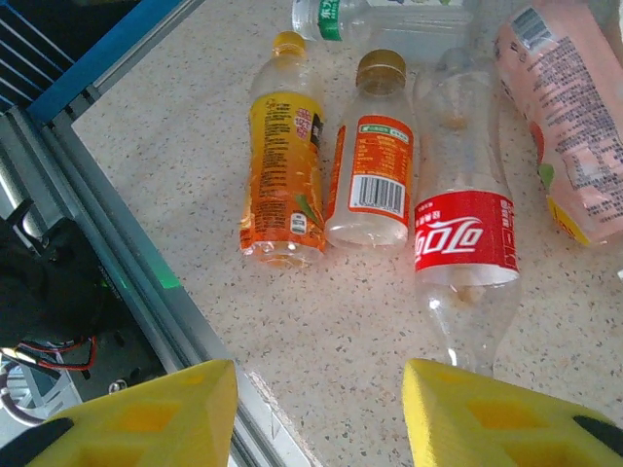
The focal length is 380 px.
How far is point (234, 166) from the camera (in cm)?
35.9
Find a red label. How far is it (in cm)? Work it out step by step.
Position in the image: (463, 228)
Edge pixels: (416, 231), (513, 231)
Size in the image = 513 - 416 = 97 px
Physical size ~ 5.7 cm
Distance from the camera = focal length * physical size / size in the image = 380 * 5.7 / 97 = 22.3 cm
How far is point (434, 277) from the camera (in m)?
0.230
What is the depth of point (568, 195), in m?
0.224
